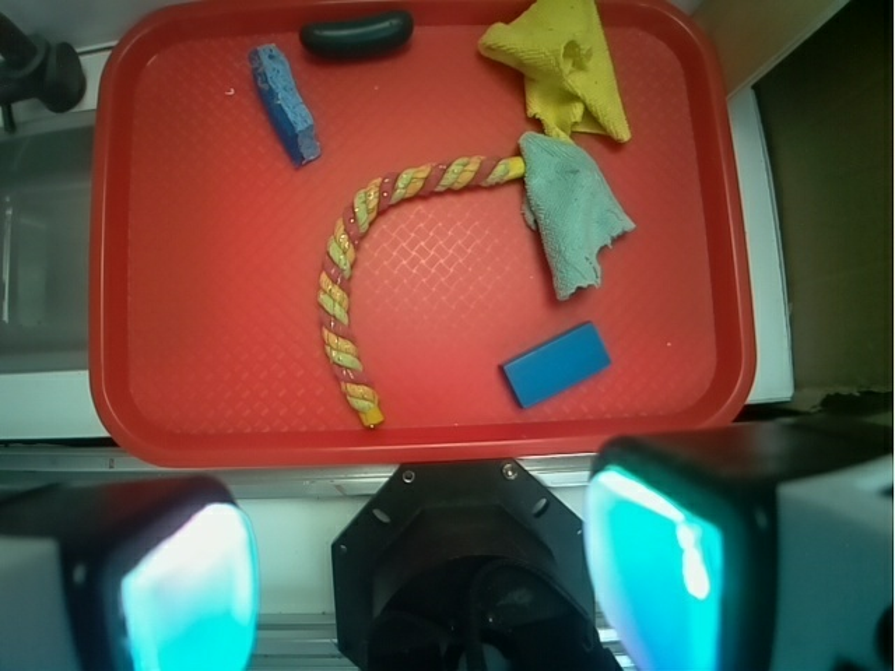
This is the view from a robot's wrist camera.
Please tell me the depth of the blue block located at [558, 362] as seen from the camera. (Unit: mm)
273
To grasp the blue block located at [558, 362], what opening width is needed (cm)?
3.0
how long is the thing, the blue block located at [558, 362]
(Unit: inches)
2.5
